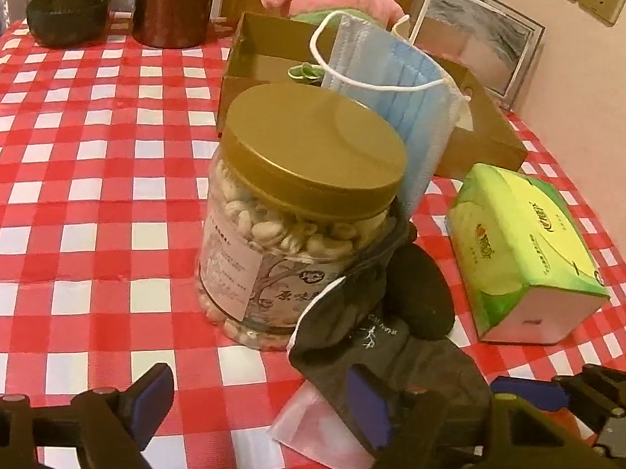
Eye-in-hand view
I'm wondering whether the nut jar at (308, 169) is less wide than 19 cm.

Yes.

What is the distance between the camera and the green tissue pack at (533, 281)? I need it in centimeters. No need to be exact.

Somewhere near 23 cm.

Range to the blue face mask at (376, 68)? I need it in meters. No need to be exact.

0.20 m, roughly.

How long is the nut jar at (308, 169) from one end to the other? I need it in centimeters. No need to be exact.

16 cm or so.

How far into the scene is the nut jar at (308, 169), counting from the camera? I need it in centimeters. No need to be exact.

Maybe 17 cm.

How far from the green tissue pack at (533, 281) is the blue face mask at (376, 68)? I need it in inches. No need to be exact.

It's about 7 in.

